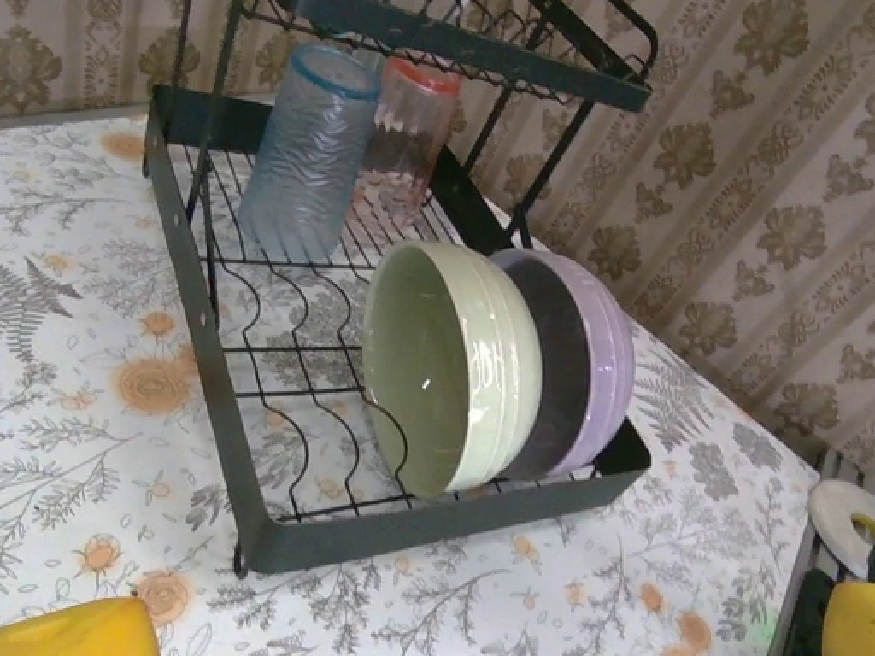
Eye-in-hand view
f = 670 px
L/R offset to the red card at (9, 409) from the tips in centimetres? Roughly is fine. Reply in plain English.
I can't spot any red card.
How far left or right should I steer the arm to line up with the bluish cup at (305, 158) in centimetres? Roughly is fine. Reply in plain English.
12 centimeters left to line up with the bluish cup at (305, 158).
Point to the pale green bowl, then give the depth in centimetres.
(450, 371), 44 centimeters
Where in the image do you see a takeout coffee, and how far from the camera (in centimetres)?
There isn't a takeout coffee in this view.
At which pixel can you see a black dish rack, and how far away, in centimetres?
(434, 516), 38 centimeters
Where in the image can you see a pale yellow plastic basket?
I'd need a view that shows the pale yellow plastic basket, and this one doesn't.
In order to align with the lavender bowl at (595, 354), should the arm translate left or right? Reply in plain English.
Right, that's it.
